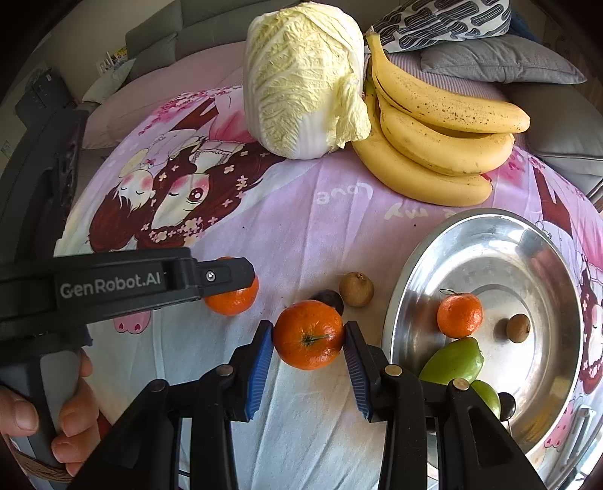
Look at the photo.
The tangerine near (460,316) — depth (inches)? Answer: 5.2
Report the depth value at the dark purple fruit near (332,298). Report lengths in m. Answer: 0.166
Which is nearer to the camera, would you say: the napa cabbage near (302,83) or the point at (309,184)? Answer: napa cabbage near (302,83)
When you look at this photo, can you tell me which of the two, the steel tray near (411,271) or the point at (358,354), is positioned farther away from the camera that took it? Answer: steel tray near (411,271)
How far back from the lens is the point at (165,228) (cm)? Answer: 23.4
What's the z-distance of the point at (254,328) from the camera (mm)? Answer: 179
